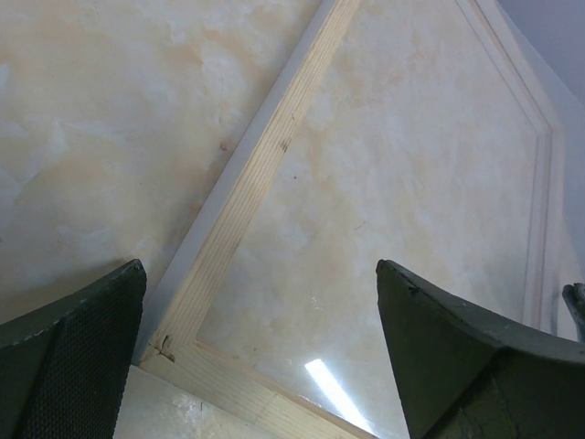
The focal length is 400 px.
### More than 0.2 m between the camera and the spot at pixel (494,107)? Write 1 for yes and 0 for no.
1

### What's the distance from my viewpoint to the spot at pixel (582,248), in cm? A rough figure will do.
51 cm

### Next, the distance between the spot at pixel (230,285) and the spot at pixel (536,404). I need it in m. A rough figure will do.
0.13 m

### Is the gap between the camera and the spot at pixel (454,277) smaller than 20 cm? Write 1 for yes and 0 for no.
0

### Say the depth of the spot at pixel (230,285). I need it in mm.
176 mm

